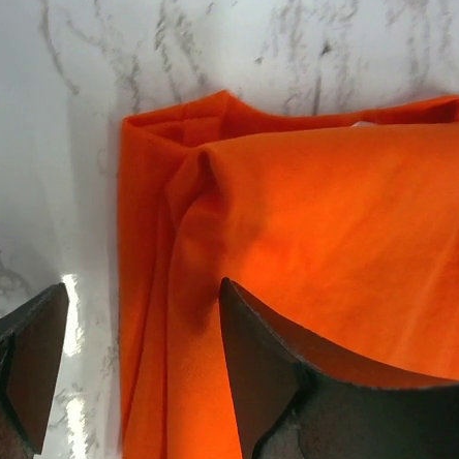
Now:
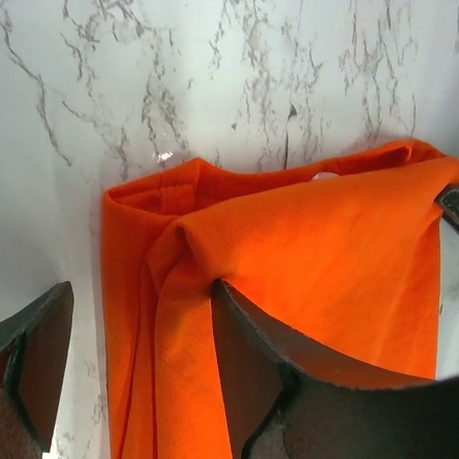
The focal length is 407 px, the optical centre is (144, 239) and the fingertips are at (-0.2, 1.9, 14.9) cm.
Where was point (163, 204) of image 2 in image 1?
[186, 136]
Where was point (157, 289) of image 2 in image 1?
[175, 225]
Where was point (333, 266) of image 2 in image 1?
[366, 221]
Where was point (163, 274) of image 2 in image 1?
[183, 208]
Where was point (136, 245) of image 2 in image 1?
[156, 175]
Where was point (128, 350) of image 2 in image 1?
[139, 299]
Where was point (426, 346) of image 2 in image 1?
out of view
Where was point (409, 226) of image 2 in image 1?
[457, 191]
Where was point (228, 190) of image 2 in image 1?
[256, 129]
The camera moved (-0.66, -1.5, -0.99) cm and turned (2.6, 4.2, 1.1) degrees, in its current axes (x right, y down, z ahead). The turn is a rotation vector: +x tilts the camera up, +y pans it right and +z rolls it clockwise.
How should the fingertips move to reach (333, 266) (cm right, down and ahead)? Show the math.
In image 1: (366, 221)
Lens distortion: small
Corrected for the turn = (366, 221) rotated by (-2.6, -4.2, -1.1) degrees = (328, 236)
Parallax in y = 236 - 266 = -30 px
Pixels from centre = 236 - 239 = -3 px
Depth = (focal length * move down - pixels from centre * move ahead) / parallax = (407 * (-1.5) - (-3) * (-0.99)) / (-30) = (-610.5 - 2.97) / (-30) = -613.47 / (-30) = 20.4 cm
Right of the camera = (x - centre x) * depth / focal length = (333 - 144) * 20.4 / 407 = 9.5 cm
Down from the camera = (y - centre y) * depth / focal length = (266 - 239) * 20.4 / 407 = 1.4 cm
Offset = (right, down, depth) - fingertips = (9.5, 1.4, 20.4) - (-0.2, 1.9, 14.9) = (9.7, -0.5, 5.5) cm
Between the fingers? no
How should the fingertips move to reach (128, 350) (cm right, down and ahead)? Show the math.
In image 1: (139, 299)
Lens distortion: small
Corrected for the turn = (139, 299) rotated by (-2.6, -4.2, -1.1) degrees = (110, 319)
Parallax in y = 319 - 350 = -31 px
Pixels from centre = 319 - 239 = 80 px
Depth = (focal length * move down - pixels from centre * move ahead) / parallax = (407 * (-1.5) - 80 * (-0.99)) / (-31) = (-610.5 - (-79.2)) / (-31) = -531.3 / (-31) = 17.1 cm
Right of the camera = (x - centre x) * depth / focal length = (128 - 144) * 17.1 / 407 = -0.7 cm
Down from the camera = (y - centre y) * depth / focal length = (350 - 239) * 17.1 / 407 = 4.7 cm
Offset = (right, down, depth) - fingertips = (-0.7, 4.7, 17.1) - (-0.2, 1.9, 14.9) = (-0.5, 2.8, 2.2) cm
Between the fingers? no
